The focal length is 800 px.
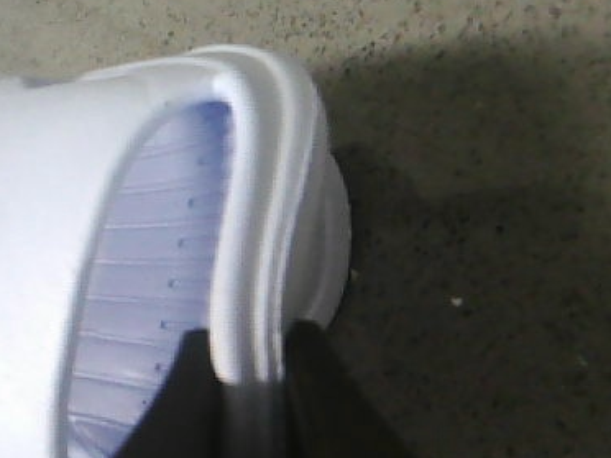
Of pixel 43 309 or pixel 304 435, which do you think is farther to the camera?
pixel 43 309

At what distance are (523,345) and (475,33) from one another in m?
0.080

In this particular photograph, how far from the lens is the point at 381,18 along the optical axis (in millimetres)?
234

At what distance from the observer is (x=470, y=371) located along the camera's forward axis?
7.28 inches

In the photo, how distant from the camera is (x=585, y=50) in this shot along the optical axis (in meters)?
0.181

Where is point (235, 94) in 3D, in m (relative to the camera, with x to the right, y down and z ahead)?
(-0.010, -0.020, 0.117)

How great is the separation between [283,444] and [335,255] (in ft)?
0.386

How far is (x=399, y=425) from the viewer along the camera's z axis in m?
0.197

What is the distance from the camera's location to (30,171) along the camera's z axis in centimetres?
13.5

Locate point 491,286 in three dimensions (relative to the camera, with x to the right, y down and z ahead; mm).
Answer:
(42, 13, 186)

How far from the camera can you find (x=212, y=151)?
0.154 m

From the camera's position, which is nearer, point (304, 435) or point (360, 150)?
point (304, 435)

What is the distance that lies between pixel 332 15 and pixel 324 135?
5.56 inches

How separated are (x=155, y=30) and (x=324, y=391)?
0.915ft

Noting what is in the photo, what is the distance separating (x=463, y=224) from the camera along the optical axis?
0.195 meters

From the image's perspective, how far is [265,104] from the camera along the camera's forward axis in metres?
0.116

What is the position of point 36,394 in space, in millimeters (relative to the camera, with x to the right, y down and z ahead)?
(-40, 25, 121)

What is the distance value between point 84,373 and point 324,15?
145 mm

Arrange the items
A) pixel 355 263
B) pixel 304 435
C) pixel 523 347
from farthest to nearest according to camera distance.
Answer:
pixel 355 263, pixel 523 347, pixel 304 435

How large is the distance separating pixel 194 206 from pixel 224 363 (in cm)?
6.2

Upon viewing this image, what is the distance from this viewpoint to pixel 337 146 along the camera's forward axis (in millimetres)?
235

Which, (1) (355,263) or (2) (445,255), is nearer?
(2) (445,255)

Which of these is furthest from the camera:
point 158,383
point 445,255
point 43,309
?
point 445,255
